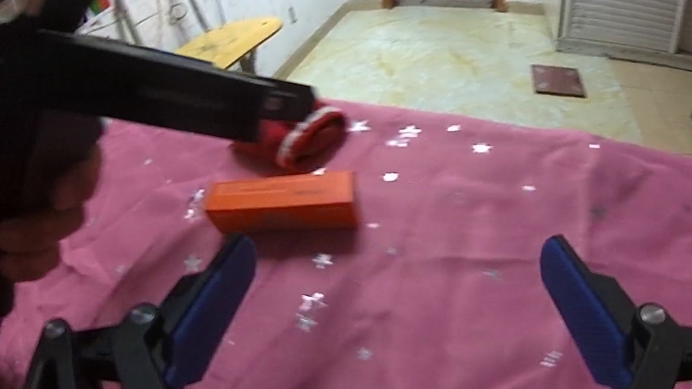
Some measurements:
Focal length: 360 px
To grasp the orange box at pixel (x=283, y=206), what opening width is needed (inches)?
Maybe 1.3 inches.
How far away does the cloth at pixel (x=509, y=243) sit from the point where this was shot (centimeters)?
About 18.3 centimeters.
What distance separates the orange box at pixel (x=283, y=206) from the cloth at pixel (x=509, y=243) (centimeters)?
They're about 12.4 centimeters apart.
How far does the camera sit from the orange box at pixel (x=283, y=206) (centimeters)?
Depth: 18.8 centimeters.
